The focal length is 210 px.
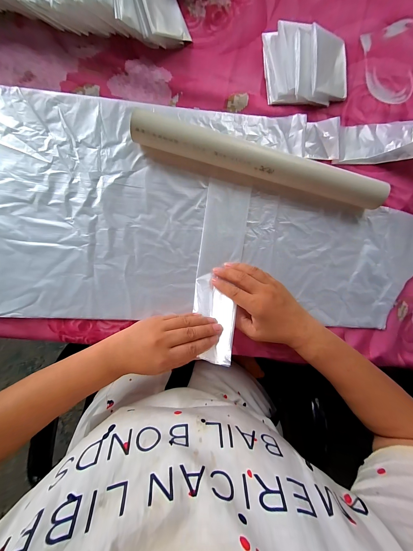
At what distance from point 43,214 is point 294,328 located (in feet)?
1.220

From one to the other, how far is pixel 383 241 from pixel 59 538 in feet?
1.576

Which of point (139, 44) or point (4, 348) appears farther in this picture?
point (4, 348)

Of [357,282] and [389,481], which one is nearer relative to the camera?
[389,481]

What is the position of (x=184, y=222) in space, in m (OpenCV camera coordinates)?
(-0.032, -0.078, 0.314)

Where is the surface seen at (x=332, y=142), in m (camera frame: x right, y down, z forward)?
(0.182, -0.191, 0.311)

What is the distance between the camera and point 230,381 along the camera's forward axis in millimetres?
357

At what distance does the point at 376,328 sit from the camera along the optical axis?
1.108 feet

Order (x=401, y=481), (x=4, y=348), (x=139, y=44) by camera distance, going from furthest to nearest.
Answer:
(x=4, y=348) > (x=139, y=44) > (x=401, y=481)

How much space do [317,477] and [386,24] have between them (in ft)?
1.966

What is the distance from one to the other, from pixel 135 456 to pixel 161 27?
0.489m

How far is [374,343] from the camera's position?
340 mm

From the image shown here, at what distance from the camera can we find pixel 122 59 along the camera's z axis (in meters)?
0.290

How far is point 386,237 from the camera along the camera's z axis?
332mm

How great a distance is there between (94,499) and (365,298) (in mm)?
406

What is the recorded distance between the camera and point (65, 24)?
0.897ft

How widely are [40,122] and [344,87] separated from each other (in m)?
0.432

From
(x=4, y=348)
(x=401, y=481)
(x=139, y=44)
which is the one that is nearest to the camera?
(x=401, y=481)

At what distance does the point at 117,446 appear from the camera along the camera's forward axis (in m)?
0.205

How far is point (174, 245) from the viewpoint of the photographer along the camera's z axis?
1.035 ft

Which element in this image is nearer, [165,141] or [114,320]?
[165,141]

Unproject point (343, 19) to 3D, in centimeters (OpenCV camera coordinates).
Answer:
(20.0, -37.4, 31.4)

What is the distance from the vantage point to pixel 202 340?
0.877 ft
